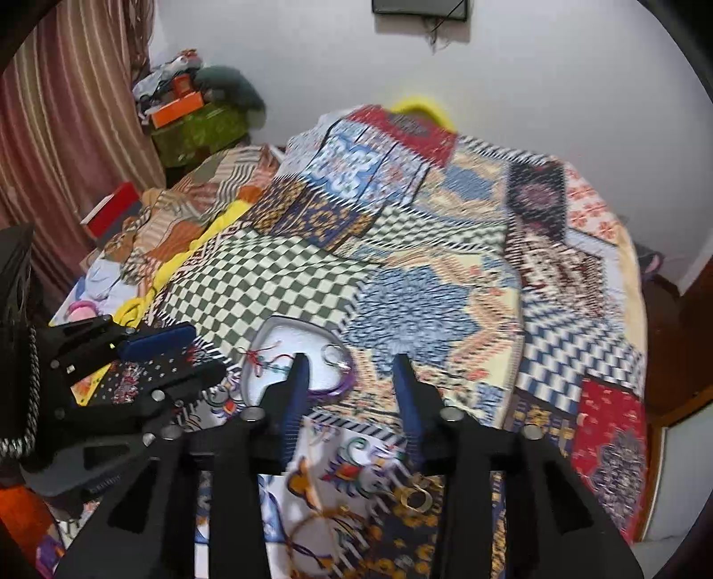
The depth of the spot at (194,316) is 305mm.
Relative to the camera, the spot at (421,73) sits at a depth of 896mm.
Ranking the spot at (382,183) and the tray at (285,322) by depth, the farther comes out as the spot at (382,183).
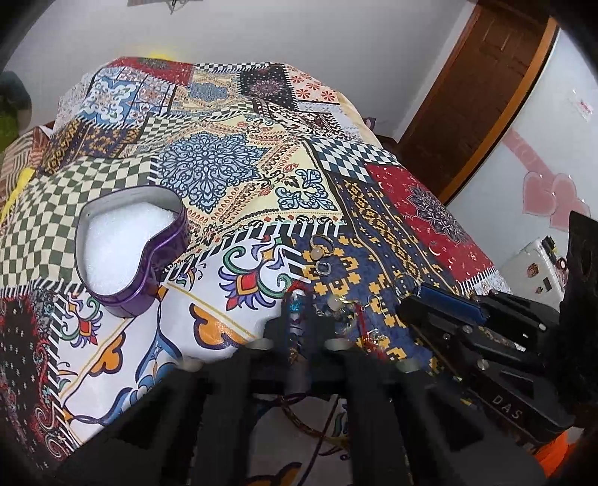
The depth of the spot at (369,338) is 123mm.
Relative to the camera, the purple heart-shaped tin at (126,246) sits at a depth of 133mm.
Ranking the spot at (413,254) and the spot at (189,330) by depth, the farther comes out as the spot at (413,254).
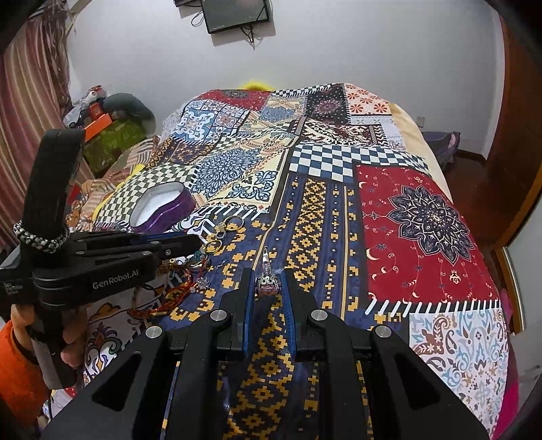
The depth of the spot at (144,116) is 1357mm.
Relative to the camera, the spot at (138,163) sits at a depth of 927mm.
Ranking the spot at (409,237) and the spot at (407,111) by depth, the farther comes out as the spot at (407,111).
